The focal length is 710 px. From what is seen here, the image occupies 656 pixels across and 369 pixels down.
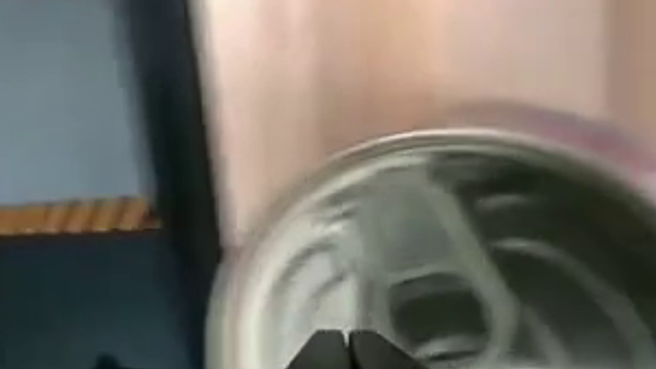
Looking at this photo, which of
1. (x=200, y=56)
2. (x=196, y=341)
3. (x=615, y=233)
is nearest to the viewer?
(x=615, y=233)

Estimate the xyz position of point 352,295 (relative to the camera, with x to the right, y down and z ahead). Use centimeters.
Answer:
(0.5, 2.4, 15.1)

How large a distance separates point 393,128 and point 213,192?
47mm

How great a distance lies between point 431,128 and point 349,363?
0.202 ft

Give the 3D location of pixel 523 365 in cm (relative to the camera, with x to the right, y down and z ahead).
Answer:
(4.0, 3.7, 14.5)

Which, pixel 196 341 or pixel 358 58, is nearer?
pixel 358 58

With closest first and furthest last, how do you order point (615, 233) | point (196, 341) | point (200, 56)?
point (615, 233), point (200, 56), point (196, 341)

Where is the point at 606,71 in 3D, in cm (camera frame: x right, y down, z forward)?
(4.8, -1.9, 12.8)

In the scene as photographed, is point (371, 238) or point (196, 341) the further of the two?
point (196, 341)

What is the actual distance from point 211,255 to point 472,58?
77mm

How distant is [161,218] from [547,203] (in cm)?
9.1

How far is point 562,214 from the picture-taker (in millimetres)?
135

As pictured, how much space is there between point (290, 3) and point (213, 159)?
1.57 inches

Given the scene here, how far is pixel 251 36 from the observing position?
0.153 m

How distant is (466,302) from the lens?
0.478 ft

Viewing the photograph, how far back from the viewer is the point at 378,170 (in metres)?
0.141

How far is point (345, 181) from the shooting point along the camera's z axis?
14.3cm

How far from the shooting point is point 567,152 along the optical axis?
0.435 ft

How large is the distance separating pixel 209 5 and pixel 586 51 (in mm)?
77

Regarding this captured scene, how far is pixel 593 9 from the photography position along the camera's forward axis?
0.414 ft

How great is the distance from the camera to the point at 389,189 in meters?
0.142

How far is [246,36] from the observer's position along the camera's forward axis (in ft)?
0.503
